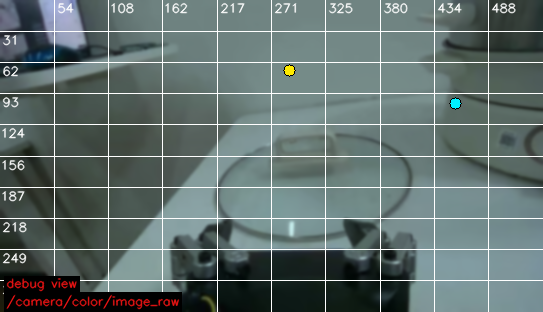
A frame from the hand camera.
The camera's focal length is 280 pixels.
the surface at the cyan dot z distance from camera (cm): 39
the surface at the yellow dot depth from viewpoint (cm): 71
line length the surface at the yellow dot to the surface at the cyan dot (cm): 41
